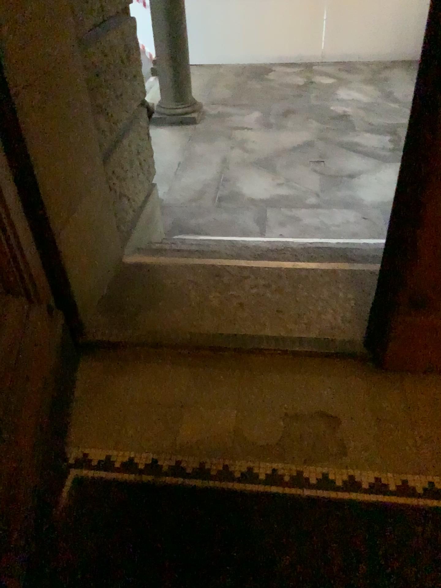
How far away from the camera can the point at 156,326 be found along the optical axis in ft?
6.84

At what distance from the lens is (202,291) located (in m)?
2.29

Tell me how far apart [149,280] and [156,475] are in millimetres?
1050

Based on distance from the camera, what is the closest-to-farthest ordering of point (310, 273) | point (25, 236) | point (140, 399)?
1. point (25, 236)
2. point (140, 399)
3. point (310, 273)

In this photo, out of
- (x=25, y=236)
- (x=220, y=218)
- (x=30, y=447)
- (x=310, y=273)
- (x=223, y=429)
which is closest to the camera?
(x=30, y=447)

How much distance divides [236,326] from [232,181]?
315 cm

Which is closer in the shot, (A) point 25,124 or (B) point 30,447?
(B) point 30,447

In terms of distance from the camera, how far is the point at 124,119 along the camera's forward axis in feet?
8.52

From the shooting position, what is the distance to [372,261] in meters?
2.67

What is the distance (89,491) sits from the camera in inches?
60.2

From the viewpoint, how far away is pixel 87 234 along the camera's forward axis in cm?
210

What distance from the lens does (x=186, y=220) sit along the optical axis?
14.2 ft

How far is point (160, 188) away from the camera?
4867 mm

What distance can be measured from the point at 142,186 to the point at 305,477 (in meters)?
2.08

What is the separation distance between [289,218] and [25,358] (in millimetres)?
3293

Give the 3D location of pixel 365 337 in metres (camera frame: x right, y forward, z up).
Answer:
(0.57, 1.91, -0.20)

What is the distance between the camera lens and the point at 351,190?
15.3 feet

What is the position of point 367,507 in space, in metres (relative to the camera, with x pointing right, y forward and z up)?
(0.44, 1.45, -0.66)

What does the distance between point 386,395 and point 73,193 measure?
56.0 inches

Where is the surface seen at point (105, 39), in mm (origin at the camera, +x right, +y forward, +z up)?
(-547, 2338, 1195)

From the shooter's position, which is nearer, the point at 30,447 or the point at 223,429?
the point at 30,447

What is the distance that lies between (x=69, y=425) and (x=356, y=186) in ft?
12.5

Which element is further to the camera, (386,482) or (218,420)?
(218,420)
